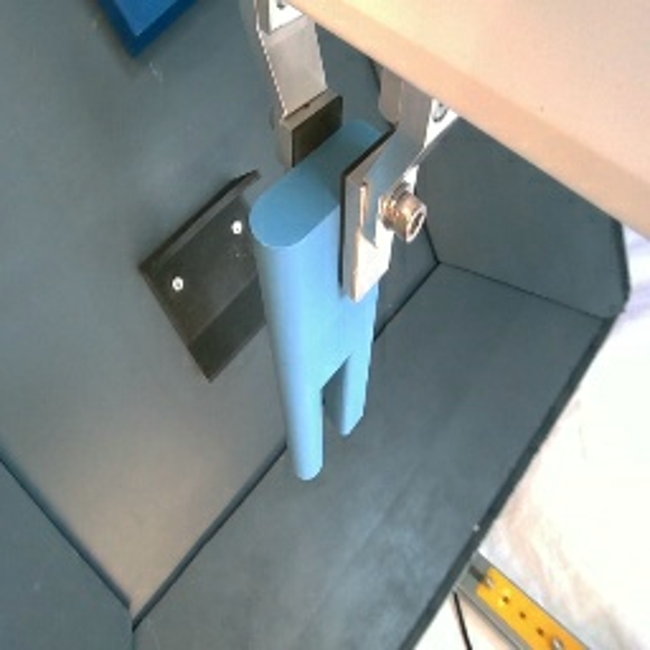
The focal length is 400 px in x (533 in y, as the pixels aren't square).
- empty fixture visible? Write 1 for yes and 0 for no.
- 1
- What's the z-distance of the point at (x=394, y=542) from the camera? Roughly is fine. Answer in a sentence.
- Relative to the camera, the point at (x=394, y=542) sits at a depth of 443mm.
